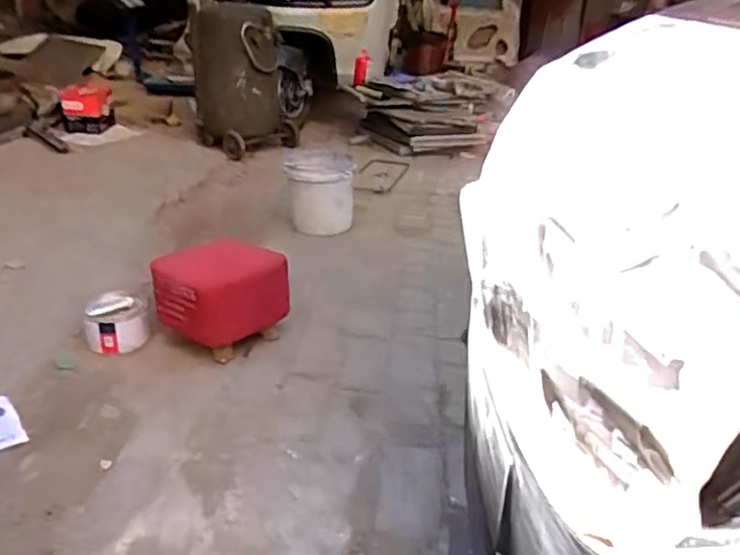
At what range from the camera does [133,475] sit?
1187 millimetres

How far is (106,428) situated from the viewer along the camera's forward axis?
1.30 m

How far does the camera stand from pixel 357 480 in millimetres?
1201

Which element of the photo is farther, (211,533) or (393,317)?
(393,317)

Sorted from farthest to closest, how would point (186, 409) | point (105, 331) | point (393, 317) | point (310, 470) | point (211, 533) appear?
point (393, 317)
point (105, 331)
point (186, 409)
point (310, 470)
point (211, 533)

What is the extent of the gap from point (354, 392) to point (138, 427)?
17.60 inches

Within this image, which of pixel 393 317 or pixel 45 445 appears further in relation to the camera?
pixel 393 317

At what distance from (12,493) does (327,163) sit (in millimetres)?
1404

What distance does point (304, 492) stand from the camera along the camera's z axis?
116.5cm

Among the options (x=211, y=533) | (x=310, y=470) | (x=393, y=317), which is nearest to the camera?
(x=211, y=533)

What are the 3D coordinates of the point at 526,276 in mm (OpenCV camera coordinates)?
(195, -1, 821)

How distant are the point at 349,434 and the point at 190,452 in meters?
0.31

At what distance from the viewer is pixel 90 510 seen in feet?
3.69

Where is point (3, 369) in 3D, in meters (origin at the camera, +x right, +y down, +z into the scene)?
(-0.813, 0.205, 1.461)

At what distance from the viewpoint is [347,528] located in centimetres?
108.8

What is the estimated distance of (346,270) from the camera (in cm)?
198.6

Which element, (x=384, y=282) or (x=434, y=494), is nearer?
(x=434, y=494)

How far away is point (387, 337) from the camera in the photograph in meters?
1.65

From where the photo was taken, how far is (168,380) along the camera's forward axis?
1.43 metres

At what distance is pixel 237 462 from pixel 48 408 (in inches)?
17.00

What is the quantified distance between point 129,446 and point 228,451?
0.19m

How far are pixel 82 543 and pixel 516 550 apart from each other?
2.480 feet

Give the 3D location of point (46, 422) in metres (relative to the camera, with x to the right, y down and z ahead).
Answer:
(-0.636, 0.285, 1.296)
